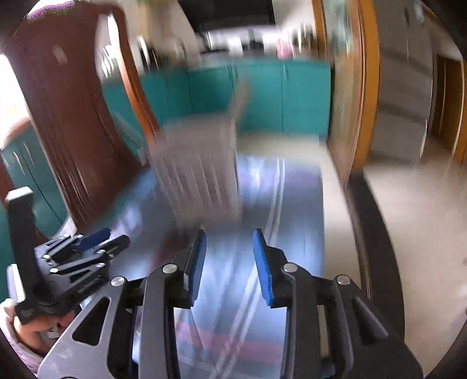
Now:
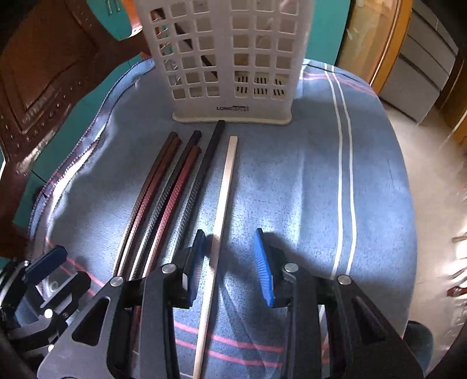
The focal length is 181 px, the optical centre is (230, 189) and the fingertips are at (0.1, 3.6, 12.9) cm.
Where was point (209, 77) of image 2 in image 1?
[187, 197]
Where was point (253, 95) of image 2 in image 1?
[211, 204]
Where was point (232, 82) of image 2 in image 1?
[199, 198]
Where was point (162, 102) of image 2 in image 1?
[168, 206]
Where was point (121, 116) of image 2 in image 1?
[144, 210]
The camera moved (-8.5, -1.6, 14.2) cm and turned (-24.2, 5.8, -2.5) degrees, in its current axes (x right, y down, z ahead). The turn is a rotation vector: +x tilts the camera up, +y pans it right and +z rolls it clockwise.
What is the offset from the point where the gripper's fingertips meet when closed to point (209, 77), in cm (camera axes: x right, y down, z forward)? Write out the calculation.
In image 1: (187, 197)
Lens distortion: large, but it has little effect on this depth
Corrected for the turn = (187, 197) rotated by (24.2, -5.8, 2.5) degrees = (164, 113)
Parallax in x = 164 - 209 = -45 px
Pixels from centre = 164 - 230 = -66 px
Depth = (focal length · move right - pixels from centre · move ahead) / parallax = (181 · (-8.5) - (-66) · 14.2) / (-45) = (-1538.5 - (-937.2)) / (-45) = -601.3 / (-45) = 13.4 cm
Right of the camera ≈ -1.9 cm
Down from the camera ≈ -9.7 cm
From the fingertips = (right, down, depth) - fingertips = (-1.9, -9.7, 13.4) - (0.1, 3.6, 12.9) = (-2.0, -13.3, 0.5) cm
Is that point where the fingertips would close? no
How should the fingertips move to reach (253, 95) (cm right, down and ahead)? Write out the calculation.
In image 1: (211, 204)
Lens distortion: large, but it has little effect on this depth
Corrected for the turn = (211, 204) rotated by (24.2, -5.8, 2.5) degrees = (191, 123)
Parallax in x = 191 - 253 = -62 px
Pixels from centre = 191 - 230 = -39 px
Depth = (focal length · move right - pixels from centre · move ahead) / parallax = (181 · (-8.5) - (-39) · 14.2) / (-62) = (-1538.5 - (-553.8)) / (-62) = -984.7 / (-62) = 15.9 cm
Right of the camera ≈ 2.2 cm
Down from the camera ≈ -9.3 cm
From the fingertips = (right, down, depth) - fingertips = (2.2, -9.3, 15.9) - (0.1, 3.6, 12.9) = (2.1, -12.9, 3.0) cm
Is that point where the fingertips would close? no
